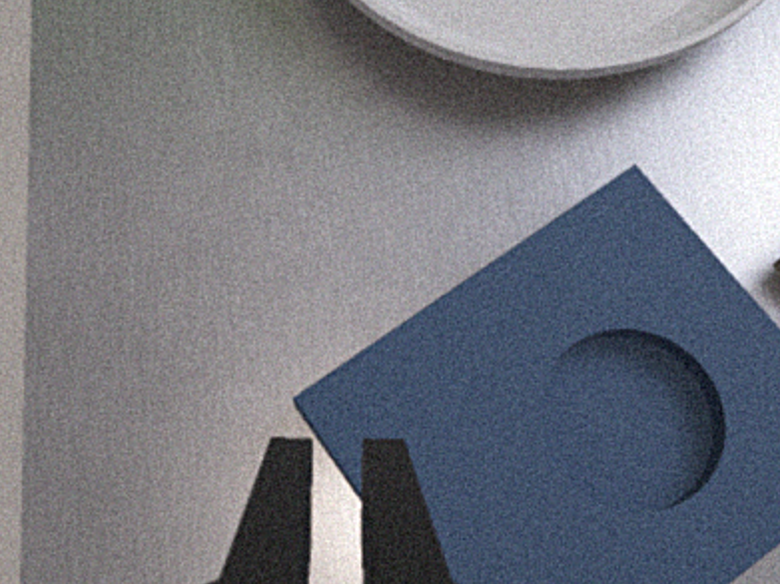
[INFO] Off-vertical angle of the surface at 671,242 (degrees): 90
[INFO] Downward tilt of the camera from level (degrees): 71
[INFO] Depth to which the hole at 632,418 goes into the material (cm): 0.8
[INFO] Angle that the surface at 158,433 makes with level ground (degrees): 0
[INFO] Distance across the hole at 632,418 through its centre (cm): 5.1
